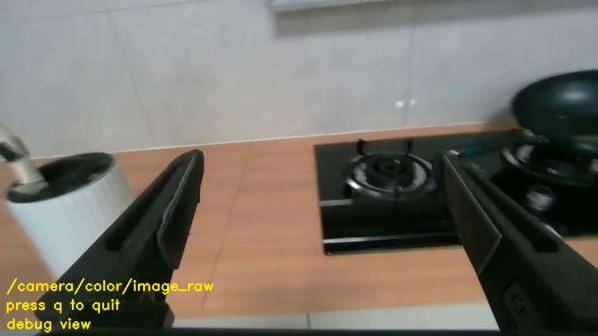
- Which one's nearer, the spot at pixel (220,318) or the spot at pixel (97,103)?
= spot at pixel (220,318)
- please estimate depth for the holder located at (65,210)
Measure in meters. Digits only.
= 0.415
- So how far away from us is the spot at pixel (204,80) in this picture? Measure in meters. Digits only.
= 0.888
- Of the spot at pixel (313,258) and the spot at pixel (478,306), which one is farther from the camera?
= spot at pixel (313,258)
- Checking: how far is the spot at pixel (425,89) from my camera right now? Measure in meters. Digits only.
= 0.909
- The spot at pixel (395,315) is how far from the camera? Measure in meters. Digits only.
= 0.441
